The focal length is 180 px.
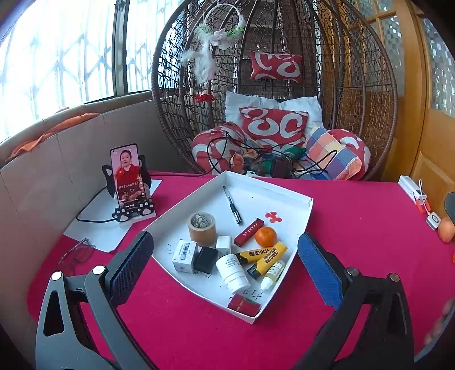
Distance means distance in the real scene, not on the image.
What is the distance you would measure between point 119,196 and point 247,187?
328 mm

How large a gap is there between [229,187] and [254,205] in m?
0.094

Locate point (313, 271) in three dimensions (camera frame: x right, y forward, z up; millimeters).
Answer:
(51, 83, -49)

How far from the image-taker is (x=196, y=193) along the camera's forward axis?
0.413 metres

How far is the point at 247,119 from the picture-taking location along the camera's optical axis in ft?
2.807

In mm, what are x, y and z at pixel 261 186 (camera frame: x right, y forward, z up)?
(93, 446, 0)

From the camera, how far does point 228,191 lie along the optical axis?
47.1cm

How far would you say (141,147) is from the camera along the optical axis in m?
0.704

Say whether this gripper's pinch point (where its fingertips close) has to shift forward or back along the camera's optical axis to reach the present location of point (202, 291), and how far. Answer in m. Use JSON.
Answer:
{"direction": "forward", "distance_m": 0.112}

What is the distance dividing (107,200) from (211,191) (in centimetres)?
31.4

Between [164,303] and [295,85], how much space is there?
1.182 m

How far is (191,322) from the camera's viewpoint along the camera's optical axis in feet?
0.637

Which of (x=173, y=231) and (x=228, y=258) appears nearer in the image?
(x=228, y=258)

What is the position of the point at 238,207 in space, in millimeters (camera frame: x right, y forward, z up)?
(30, 417, -50)

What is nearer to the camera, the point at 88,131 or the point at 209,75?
the point at 88,131

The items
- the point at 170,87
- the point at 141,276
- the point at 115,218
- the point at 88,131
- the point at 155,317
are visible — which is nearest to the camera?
the point at 155,317

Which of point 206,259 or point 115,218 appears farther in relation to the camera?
point 115,218

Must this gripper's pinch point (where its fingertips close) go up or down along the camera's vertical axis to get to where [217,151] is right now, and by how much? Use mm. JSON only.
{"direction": "up", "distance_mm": 152}

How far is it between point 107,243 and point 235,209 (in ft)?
0.999

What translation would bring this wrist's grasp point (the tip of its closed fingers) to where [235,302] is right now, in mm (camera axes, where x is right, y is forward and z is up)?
(14, 72, -124)

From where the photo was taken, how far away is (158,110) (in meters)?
0.512

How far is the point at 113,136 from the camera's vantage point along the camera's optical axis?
0.511 meters

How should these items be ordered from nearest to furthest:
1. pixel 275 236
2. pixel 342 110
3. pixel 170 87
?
pixel 275 236 < pixel 170 87 < pixel 342 110

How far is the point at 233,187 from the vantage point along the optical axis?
48.8 cm

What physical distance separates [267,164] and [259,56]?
70.2cm

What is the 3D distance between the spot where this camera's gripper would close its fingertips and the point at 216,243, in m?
0.180

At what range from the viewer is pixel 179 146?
0.553 meters
